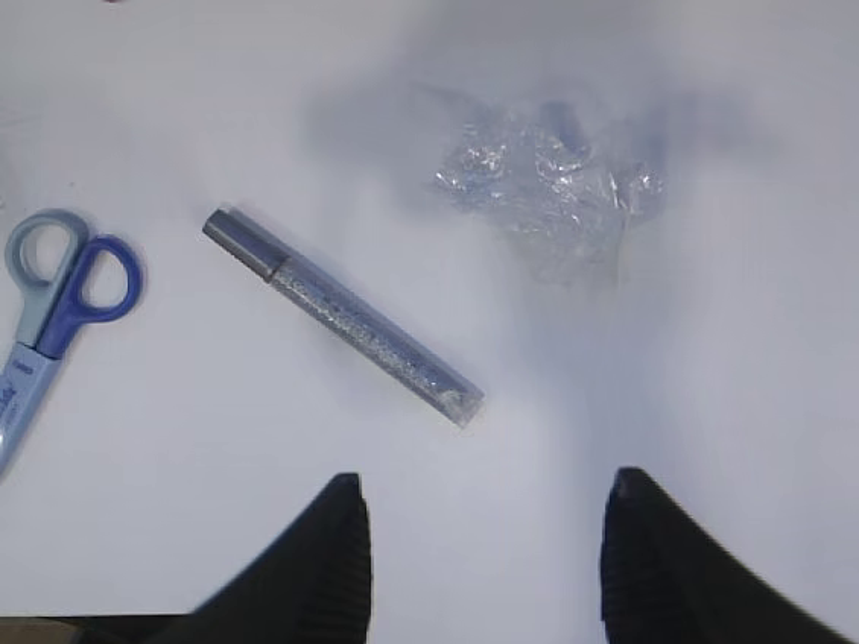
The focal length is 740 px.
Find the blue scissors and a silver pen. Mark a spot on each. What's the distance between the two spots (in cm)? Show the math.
Blue scissors: pixel (55, 307), depth ≈ 30.5 cm
Silver pen: pixel (298, 280), depth ≈ 29.6 cm
Gap across the image ≈ 10.1 cm
Depth gap = 30.5 - 29.6 = 0.9 cm
Straight-line distance = √(gap across the image² + depth gap²) = √(10.1² + 0.9²) = 10.1 cm
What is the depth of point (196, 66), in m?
0.295
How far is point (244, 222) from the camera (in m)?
0.304
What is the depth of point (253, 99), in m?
0.297
